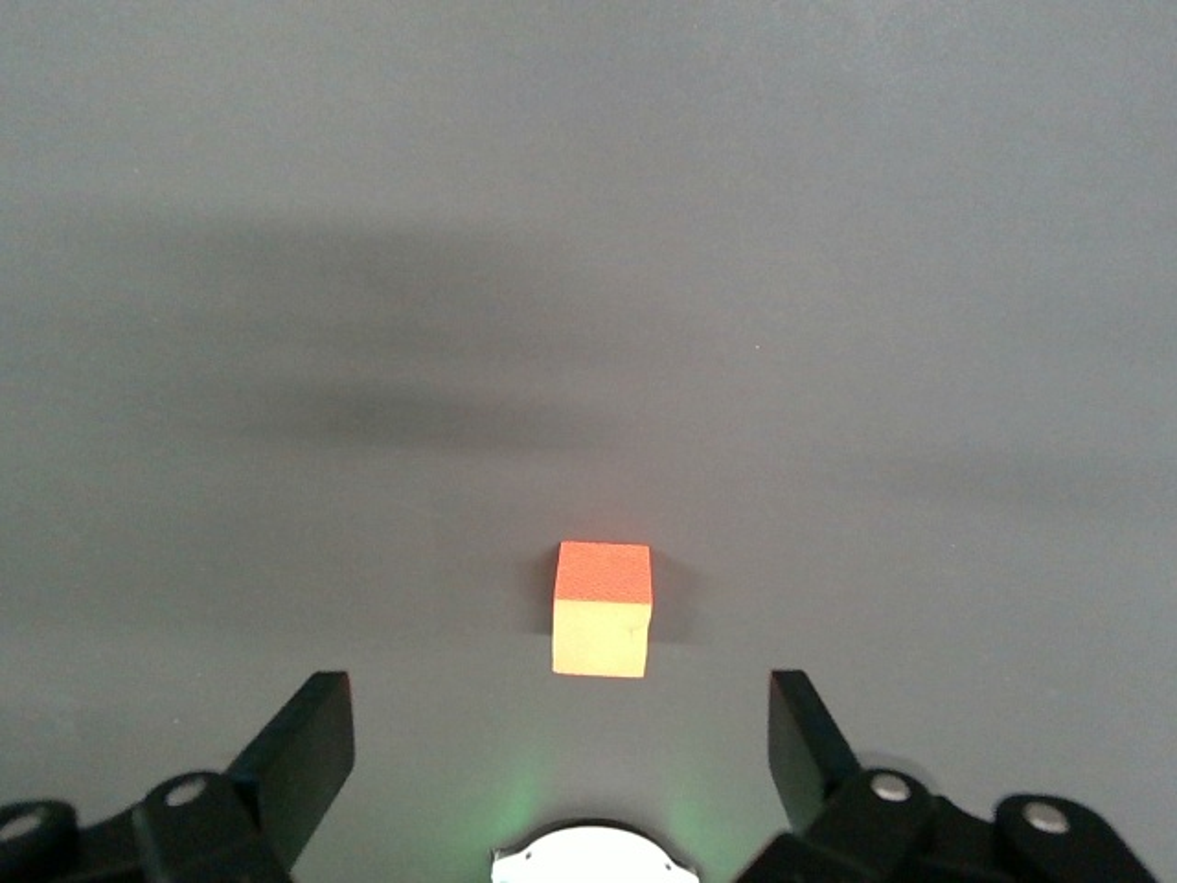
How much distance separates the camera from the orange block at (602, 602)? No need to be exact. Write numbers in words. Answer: Forty-four centimetres.
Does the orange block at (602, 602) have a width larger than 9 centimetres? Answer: No.
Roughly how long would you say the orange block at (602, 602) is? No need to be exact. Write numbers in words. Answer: Nine centimetres.
